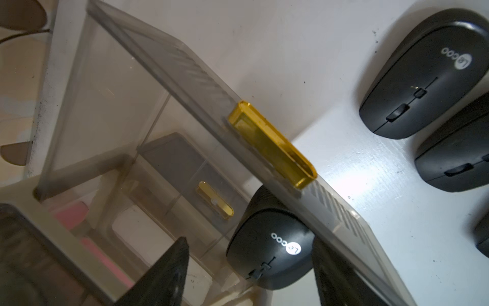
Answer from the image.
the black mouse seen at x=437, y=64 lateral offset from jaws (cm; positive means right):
14.1
